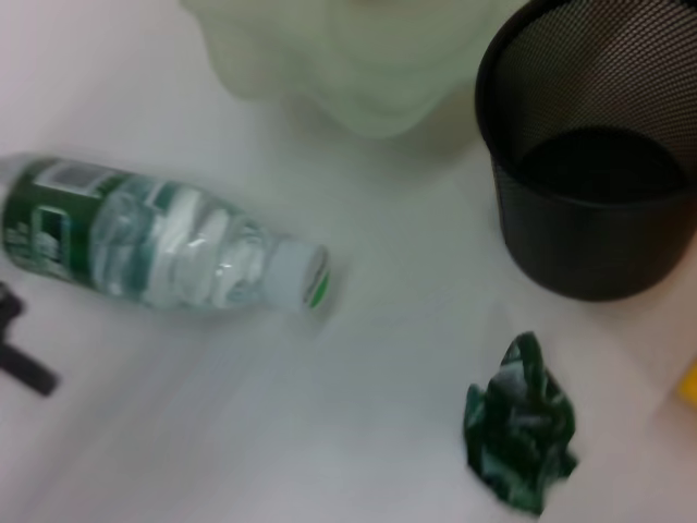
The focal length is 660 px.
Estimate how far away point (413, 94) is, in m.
0.332
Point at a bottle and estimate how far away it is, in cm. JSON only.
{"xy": [164, 248], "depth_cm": 28.0}
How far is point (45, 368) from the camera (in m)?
0.336
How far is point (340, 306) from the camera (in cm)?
30.9
